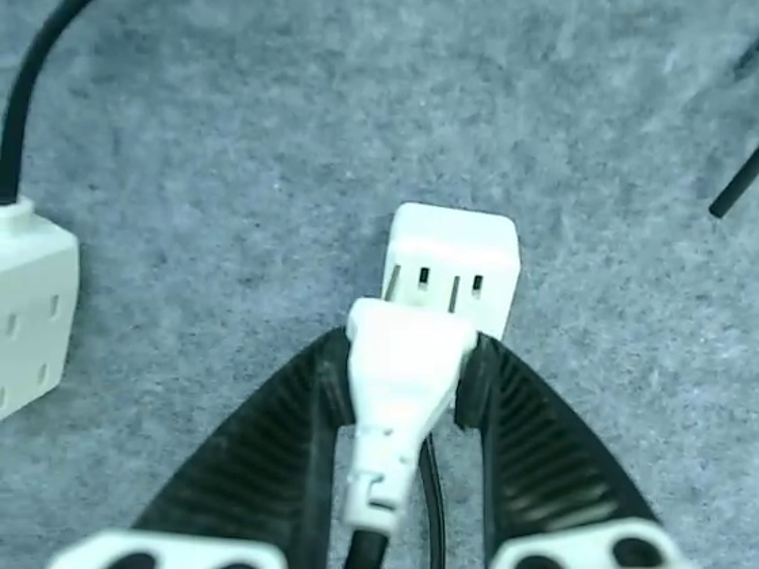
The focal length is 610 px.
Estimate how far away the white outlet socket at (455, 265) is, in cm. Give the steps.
Real span ≈ 2.9 cm
Edge pixels: (388, 248), (516, 281)
Span in pixels = sqrt((516 - 388)^2 + (281 - 248)^2) = 132 px
Distance from the camera = focal length * real span / span in pixels = 610 * 2.9 / 132 = 13.4 cm
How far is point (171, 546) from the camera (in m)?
0.074
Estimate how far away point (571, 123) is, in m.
0.142
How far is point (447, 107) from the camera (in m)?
0.142
